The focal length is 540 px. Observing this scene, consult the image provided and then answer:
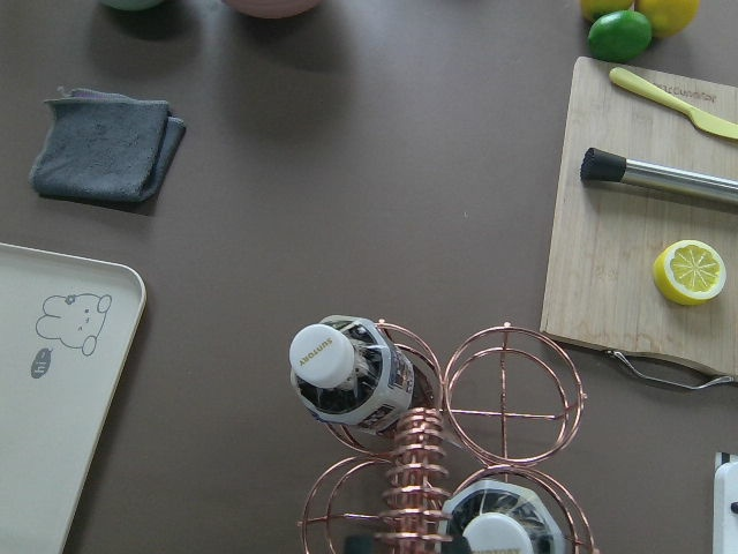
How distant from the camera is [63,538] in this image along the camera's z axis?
435mm

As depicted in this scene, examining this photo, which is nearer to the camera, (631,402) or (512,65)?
(631,402)

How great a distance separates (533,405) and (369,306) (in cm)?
17.5

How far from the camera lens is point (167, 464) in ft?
1.521

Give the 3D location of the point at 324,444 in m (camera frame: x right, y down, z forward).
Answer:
(-0.039, 0.145, 0.471)

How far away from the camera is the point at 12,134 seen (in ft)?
1.883

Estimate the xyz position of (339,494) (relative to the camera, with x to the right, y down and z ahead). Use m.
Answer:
(-0.025, 0.183, 0.458)

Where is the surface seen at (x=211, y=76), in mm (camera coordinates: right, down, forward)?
(-178, -229, 605)

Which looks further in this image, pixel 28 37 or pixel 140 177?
pixel 28 37

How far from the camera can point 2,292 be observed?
51.2cm

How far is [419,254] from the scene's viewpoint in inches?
21.04

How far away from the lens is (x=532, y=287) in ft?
1.718

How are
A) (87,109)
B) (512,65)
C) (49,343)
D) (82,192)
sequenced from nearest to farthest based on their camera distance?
(49,343) → (82,192) → (87,109) → (512,65)

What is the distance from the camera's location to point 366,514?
45.3 cm

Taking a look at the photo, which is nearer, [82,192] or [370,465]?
[370,465]

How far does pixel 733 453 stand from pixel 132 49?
74.3 cm

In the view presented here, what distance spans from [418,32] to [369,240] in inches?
10.74

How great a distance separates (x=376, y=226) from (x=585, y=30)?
358 millimetres

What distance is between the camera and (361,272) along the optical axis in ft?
1.729

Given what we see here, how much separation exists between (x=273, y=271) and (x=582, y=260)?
302mm

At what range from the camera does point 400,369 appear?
34.7 cm

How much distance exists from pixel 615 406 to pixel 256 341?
33.4 centimetres

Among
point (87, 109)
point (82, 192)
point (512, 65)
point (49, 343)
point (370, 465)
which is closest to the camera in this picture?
point (370, 465)
